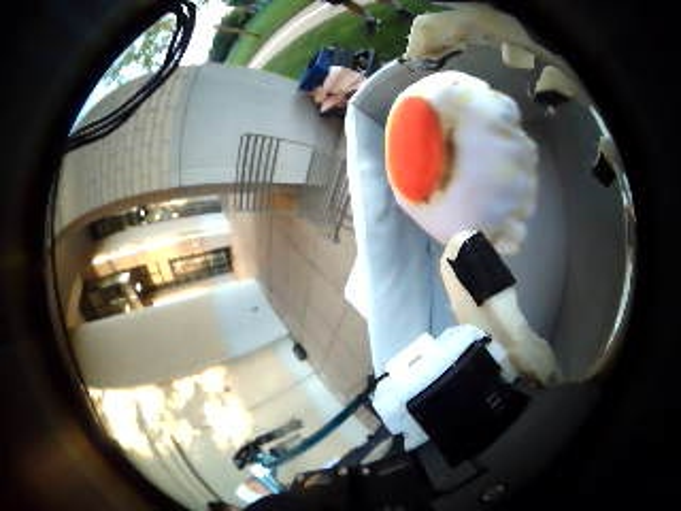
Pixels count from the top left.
Operator: What's the distance from my viewpoint to the spot at (303, 294) (feet)? Tell me briefly.
Robot: Estimated at 7.2 feet.
Operator: Any idea how far the spot at (281, 256) is from the spot at (296, 343) (feet)? Tell me briefly.
Robot: About 5.4 feet, straight-line.
Operator: Looking at this photo, is the spot at (296, 343) or the spot at (316, 350) farther from where the picture was taken? Tell me briefly.
Robot: The spot at (296, 343).
Operator: Compared to the spot at (307, 109), how much farther from the lens is the spot at (301, 275) (feet)? Answer in a sentence.
Robot: The spot at (301, 275) sits 3.9 feet further back.
